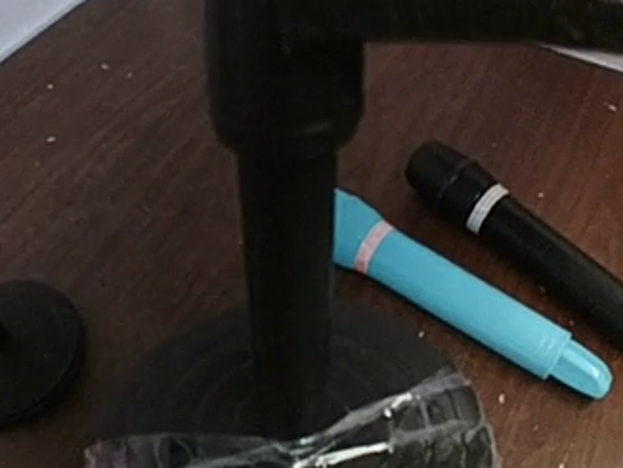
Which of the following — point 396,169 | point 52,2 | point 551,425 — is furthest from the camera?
point 52,2

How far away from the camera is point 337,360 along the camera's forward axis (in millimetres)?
167

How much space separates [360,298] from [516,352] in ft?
0.352

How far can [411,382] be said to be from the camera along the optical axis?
0.166m

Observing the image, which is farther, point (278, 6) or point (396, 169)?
point (396, 169)

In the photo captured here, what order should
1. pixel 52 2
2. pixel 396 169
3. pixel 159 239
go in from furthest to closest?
1. pixel 52 2
2. pixel 396 169
3. pixel 159 239

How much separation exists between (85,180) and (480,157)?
319 mm

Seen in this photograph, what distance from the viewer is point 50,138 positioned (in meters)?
0.535

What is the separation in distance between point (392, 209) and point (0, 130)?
0.365 meters

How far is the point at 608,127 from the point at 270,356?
1.603ft

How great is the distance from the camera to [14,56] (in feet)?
2.084

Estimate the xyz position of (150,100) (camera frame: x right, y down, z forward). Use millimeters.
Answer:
(-147, -121, 565)

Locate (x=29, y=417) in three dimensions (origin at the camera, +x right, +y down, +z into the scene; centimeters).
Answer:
(-16.9, 11.3, 35.4)

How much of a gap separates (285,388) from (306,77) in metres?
0.074

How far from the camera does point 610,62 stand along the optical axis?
23.11 inches

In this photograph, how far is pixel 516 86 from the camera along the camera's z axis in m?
0.561

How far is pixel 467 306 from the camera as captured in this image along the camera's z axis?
37.5 centimetres

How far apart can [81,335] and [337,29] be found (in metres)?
0.354

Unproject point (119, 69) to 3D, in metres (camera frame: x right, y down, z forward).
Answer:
(-0.190, -0.162, 0.602)

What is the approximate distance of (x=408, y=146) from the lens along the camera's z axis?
50.9cm

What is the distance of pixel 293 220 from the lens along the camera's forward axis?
0.107 meters
